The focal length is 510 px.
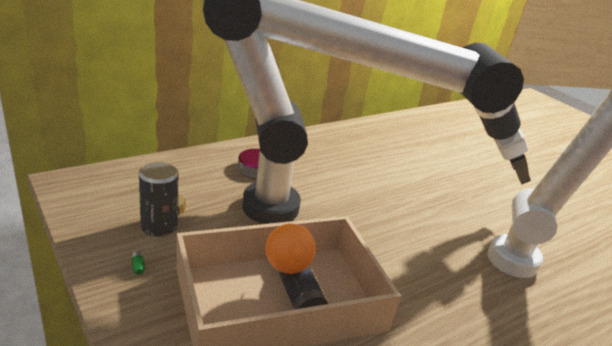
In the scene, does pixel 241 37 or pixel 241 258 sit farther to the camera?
pixel 241 258

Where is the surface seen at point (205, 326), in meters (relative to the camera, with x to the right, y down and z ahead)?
(-0.131, 0.199, 0.658)

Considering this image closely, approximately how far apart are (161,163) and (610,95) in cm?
73.8

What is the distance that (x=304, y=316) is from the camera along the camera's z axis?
70.9 cm

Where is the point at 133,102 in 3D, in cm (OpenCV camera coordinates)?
(-41.1, -16.7, 121.5)

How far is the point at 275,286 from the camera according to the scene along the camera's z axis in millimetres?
840

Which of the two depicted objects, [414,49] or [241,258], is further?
[241,258]

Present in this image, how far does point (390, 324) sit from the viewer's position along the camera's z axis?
790 mm

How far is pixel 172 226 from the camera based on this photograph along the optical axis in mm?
907

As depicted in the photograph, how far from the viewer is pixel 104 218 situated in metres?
0.929

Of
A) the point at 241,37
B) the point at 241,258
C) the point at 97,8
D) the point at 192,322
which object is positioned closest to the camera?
the point at 192,322

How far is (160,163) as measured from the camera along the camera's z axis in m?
0.887

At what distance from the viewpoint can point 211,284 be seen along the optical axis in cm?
82.2

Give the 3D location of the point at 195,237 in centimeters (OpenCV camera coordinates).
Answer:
(-17.7, 10.4, 81.5)

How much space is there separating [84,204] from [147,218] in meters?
0.160

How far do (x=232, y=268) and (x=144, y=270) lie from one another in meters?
0.142

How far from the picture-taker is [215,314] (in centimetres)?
77.0

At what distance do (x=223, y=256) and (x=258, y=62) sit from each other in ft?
1.070

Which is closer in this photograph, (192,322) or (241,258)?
(192,322)

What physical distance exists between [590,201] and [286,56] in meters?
0.853

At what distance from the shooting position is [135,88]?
1.200 meters

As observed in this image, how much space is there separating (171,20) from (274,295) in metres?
0.694

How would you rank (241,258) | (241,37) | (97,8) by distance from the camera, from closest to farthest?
(241,37) → (241,258) → (97,8)
